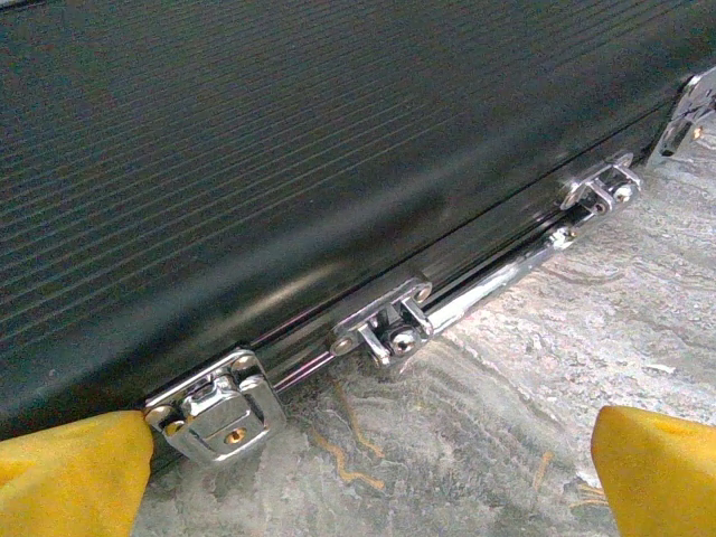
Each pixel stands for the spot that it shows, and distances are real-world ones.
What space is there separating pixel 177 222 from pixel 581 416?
5.27 inches

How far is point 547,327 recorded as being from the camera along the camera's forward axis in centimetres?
16.0

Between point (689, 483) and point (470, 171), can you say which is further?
point (470, 171)

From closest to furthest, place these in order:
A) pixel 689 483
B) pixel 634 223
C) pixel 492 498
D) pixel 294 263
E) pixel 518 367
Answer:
1. pixel 689 483
2. pixel 294 263
3. pixel 492 498
4. pixel 518 367
5. pixel 634 223

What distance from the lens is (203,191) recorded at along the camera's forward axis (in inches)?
4.31

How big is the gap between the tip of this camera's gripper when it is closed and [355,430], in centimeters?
5.2

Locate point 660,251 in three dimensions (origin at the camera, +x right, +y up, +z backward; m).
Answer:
(0.121, 0.007, -0.177)

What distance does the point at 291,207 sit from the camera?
105 mm

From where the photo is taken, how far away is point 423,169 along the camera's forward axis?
11.1cm

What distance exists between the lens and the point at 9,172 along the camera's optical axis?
0.383 ft

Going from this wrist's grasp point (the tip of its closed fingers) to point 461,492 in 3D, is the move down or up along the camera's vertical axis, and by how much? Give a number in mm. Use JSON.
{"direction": "down", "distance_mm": 31}

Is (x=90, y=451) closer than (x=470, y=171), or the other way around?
(x=90, y=451)

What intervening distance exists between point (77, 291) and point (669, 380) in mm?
176

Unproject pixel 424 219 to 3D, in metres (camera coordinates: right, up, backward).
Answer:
(0.016, 0.013, -0.112)

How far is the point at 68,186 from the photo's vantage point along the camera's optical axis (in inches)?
4.45

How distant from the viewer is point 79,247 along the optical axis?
0.330 ft

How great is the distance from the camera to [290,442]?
0.459 feet

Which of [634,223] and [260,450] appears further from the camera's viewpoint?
[634,223]

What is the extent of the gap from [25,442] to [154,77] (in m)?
0.114

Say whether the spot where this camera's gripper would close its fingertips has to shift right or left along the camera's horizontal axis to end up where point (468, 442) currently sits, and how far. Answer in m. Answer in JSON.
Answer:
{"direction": "right", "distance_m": 0.032}

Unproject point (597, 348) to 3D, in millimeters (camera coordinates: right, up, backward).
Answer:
(83, -28, -154)

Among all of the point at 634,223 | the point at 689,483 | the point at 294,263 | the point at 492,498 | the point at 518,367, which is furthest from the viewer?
the point at 634,223

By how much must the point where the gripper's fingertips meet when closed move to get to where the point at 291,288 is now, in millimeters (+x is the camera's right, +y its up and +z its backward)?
(-18, 31, -7)

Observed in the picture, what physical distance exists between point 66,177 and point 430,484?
0.439 feet

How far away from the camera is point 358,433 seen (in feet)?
0.461

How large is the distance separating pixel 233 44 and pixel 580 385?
167mm
